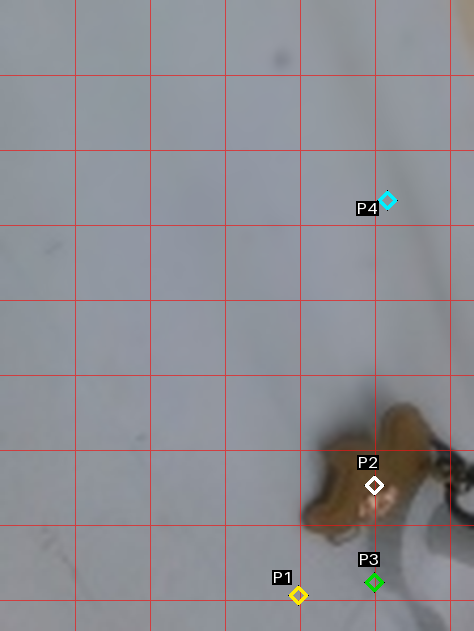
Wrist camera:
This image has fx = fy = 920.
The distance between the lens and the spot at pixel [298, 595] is 13in.
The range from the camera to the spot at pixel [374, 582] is 14in.
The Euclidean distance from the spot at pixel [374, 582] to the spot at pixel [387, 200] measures 6in.
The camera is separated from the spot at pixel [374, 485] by 13in.
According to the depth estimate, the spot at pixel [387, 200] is 13in from the camera.
